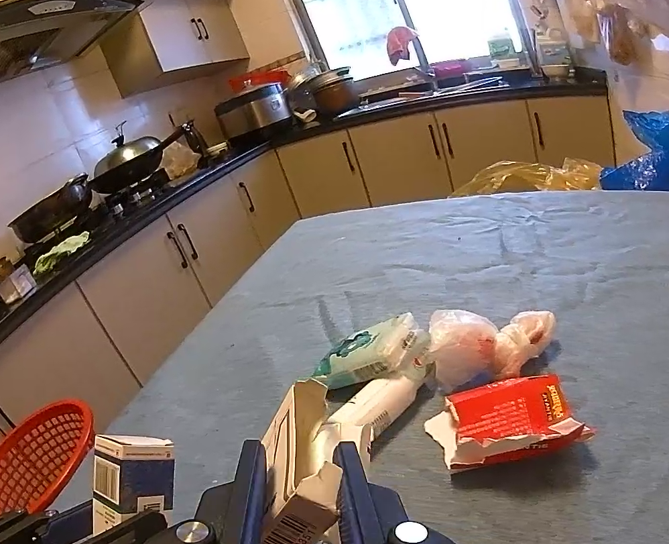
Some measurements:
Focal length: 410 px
**In three-dimensional space, how far apart are the barcode box at (133, 473) and the surface at (569, 300) in centimetres?**
around 35.4 cm

**How far from the camera would you say the barcode box at (133, 473) is in centimetres?**
around 16.6 cm

**I'd like the distance from the camera to the surface at (569, 300). (in centimetres)**
around 32.3 cm

**Compare the surface at (443, 532) with the surface at (74, 98): which one is closer to the camera?**
the surface at (443, 532)

**100 cm — is the surface at (364, 180) closer than that to the camera?**
no

**Guess how far the surface at (338, 288) is from the lens. (in centimetres)**
around 45.2 cm

**Checking: how far is the surface at (297, 353) from the surface at (74, 98) in centimetres?**
around 172.5 cm

